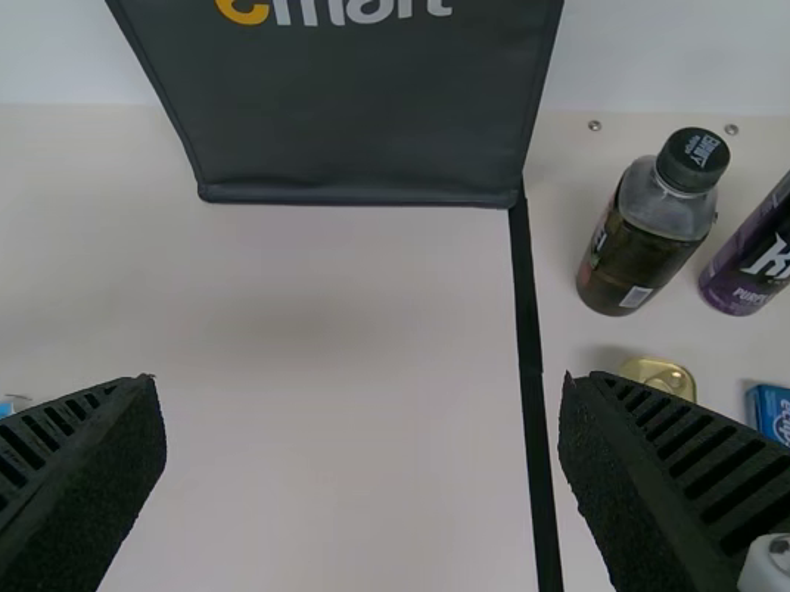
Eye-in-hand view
how far is the bottle at (659, 214) from the small blue box at (777, 411) in real life
Give it in centimetres. Number only.
18.3

Teleop here, how wide is the bottle at (659, 214) so I can set the jaws, in centimetres? Number only.
6.6

Need depth of the bottle at (659, 214) from the camera. Give it in centimetres. Number only.
38.5

Range to the small blue box, in centimetres? Number only.
43.3

